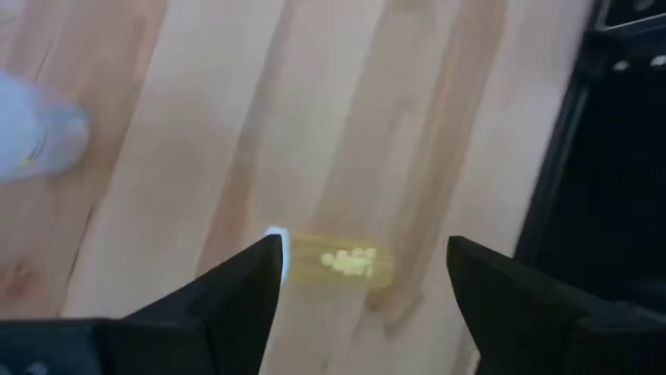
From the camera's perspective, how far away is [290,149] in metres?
0.164

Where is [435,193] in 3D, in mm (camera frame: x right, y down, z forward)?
(58, 2, 198)

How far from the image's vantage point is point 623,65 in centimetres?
21.0

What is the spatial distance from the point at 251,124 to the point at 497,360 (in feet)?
0.426

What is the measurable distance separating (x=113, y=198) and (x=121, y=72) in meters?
0.052

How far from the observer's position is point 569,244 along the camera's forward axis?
22.8cm

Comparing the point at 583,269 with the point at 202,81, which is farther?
the point at 583,269

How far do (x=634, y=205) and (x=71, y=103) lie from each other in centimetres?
32.1

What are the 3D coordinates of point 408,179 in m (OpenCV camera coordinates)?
(0.041, -0.006, 0.190)

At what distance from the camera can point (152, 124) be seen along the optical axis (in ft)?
0.463

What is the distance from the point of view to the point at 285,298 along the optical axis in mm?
172

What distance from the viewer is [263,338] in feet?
0.291

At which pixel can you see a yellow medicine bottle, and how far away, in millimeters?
[338, 261], 175 millimeters

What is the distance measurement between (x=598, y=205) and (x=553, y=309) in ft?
0.704

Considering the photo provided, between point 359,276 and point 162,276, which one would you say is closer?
point 162,276

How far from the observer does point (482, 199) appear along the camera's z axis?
0.693 feet

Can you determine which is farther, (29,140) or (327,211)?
(327,211)

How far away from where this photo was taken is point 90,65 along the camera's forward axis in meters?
0.131
